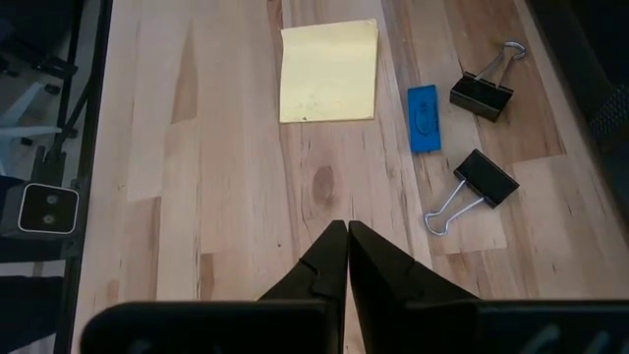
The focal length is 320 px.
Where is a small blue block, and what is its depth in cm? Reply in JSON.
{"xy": [425, 138], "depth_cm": 21.1}
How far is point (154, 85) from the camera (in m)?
0.33
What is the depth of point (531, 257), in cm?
17.9
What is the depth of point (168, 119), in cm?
30.7
